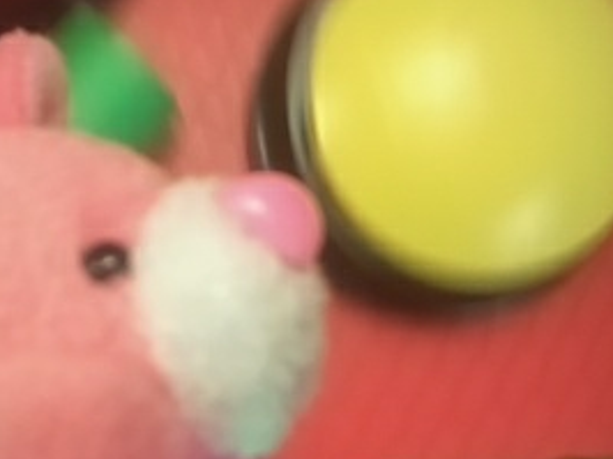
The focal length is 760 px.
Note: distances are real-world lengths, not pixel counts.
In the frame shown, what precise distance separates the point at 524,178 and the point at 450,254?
0.069 ft

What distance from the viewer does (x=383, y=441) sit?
0.185m

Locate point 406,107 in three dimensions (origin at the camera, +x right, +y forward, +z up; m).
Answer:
(0.020, 0.162, 0.025)

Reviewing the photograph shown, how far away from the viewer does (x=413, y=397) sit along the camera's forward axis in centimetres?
18.8

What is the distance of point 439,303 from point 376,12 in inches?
2.63

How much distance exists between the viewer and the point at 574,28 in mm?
169

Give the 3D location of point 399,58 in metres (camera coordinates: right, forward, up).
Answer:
(0.019, 0.163, 0.034)

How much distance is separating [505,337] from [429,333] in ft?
0.062

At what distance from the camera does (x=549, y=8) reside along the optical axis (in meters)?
0.168

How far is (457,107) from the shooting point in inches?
6.42

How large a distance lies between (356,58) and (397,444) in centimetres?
9.0

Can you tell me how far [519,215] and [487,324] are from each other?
3.9cm

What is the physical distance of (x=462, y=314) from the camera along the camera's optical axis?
0.632 ft

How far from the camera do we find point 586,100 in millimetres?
168

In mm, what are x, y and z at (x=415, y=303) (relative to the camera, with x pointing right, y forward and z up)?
(27, 190, -18)

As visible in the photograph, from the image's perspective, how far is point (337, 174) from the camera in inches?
6.32

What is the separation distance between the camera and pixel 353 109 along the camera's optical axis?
16.1 centimetres
